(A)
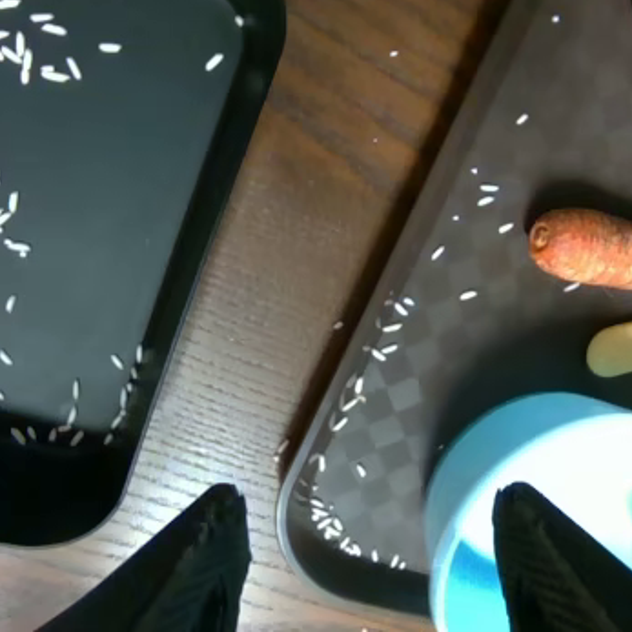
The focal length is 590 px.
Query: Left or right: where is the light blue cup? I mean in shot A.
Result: Right
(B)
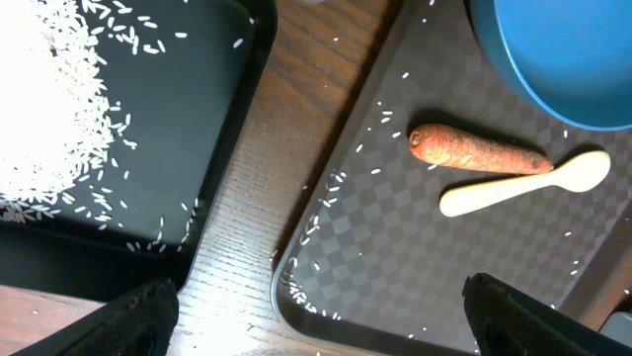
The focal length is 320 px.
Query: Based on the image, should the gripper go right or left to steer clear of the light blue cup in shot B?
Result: Left
